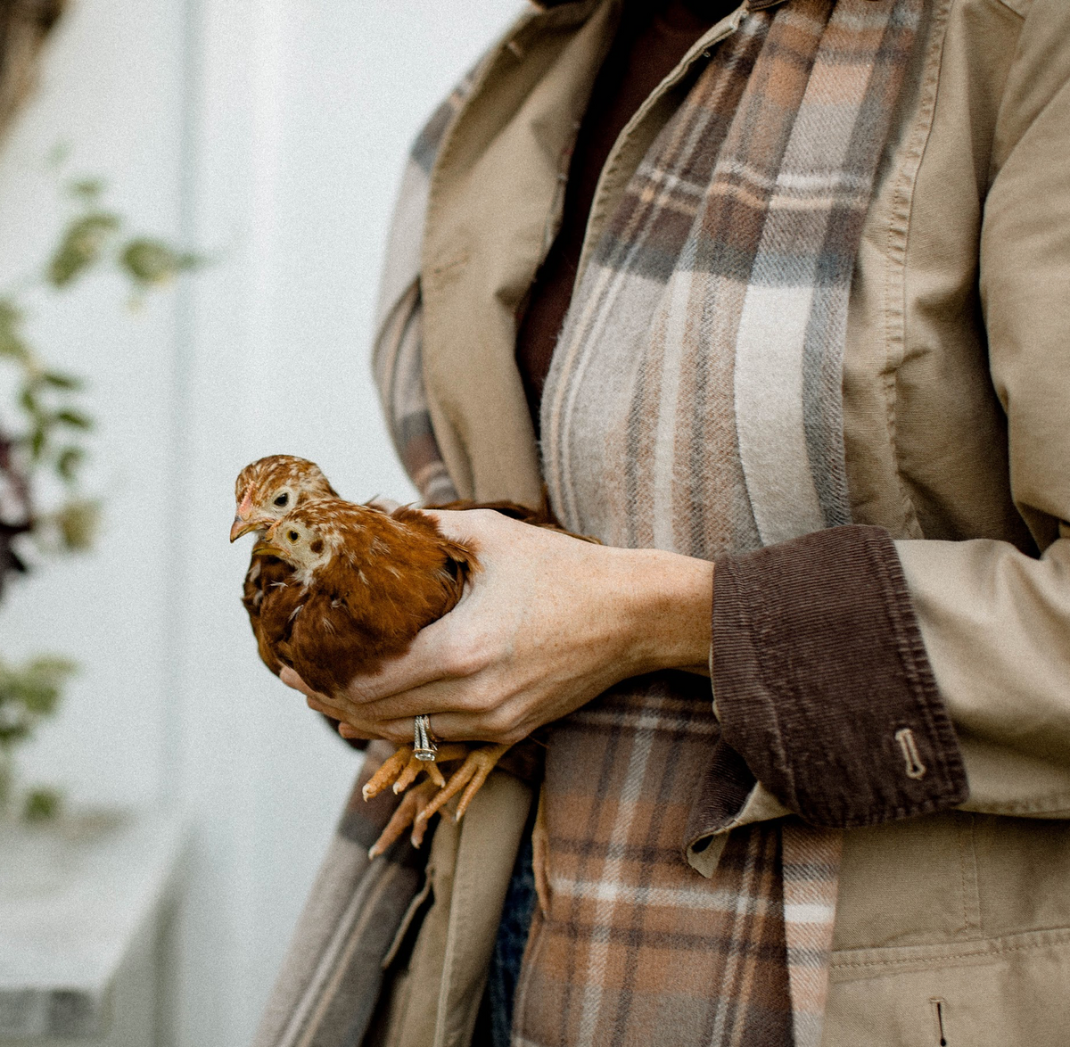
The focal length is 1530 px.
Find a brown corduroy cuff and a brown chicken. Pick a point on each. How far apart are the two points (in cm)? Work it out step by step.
Brown corduroy cuff: at (830, 682), depth: about 62.4 cm
Brown chicken: at (371, 597), depth: about 63.0 cm
Offset across the image: about 19.1 cm
Depth offset = 63.0 - 62.4 = 0.6 cm
Distance = sqrt(offset across the image^2 + depth offset^2) = sqrt(19.1^2 + 0.6^2) = 19.1 cm
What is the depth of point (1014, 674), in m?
0.608
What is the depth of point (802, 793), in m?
0.627
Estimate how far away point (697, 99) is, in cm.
72.6
